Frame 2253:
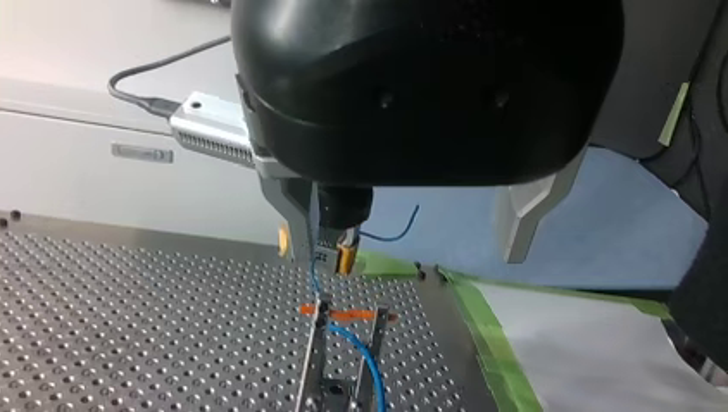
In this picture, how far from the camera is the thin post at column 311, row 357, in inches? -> Approximately 8.5 inches.
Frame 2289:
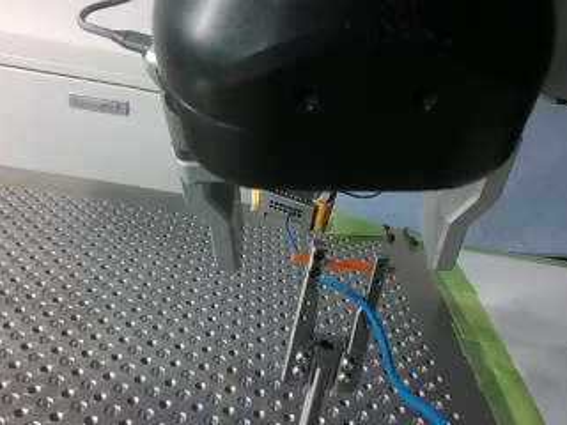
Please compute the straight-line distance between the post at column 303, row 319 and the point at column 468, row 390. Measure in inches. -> Approximately 10.1 inches.
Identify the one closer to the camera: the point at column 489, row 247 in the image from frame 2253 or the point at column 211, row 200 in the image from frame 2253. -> The point at column 489, row 247 in the image from frame 2253.
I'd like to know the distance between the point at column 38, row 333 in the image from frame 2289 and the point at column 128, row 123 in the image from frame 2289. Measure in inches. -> Approximately 30.3 inches.
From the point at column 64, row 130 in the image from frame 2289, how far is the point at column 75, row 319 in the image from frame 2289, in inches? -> Approximately 30.9 inches.
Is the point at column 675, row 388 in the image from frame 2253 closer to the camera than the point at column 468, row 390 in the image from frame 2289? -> No.
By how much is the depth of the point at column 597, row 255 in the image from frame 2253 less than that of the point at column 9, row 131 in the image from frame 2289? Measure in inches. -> 11.1 inches.
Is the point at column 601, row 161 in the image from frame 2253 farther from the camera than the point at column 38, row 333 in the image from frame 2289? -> Yes.
